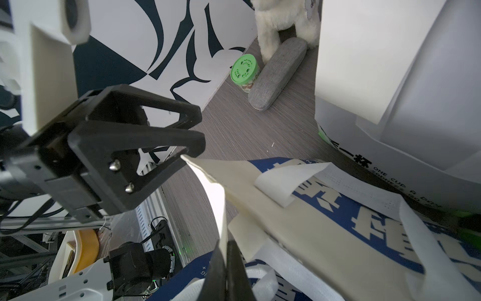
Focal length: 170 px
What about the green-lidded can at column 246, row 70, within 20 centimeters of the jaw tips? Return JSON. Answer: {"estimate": false}
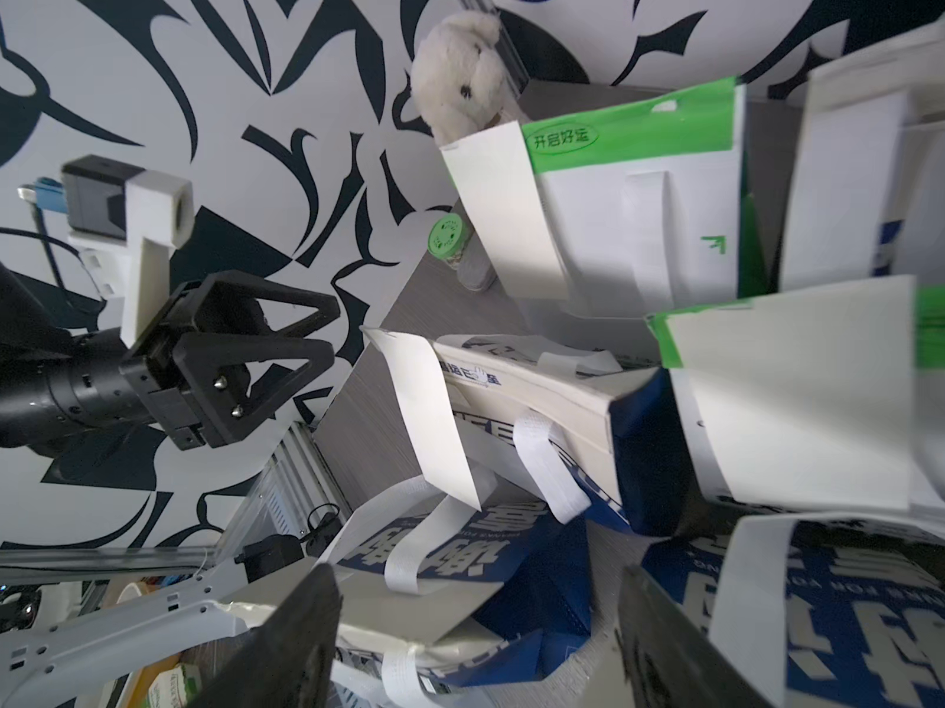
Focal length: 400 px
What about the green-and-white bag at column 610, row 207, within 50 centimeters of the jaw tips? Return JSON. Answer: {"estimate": true}
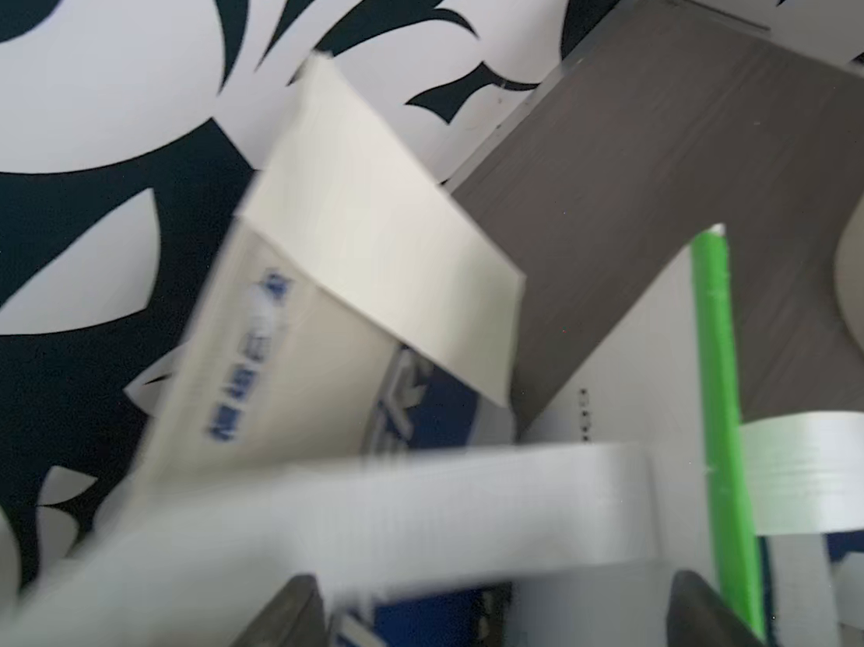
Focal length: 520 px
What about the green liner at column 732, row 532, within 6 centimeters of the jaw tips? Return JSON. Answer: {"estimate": true}
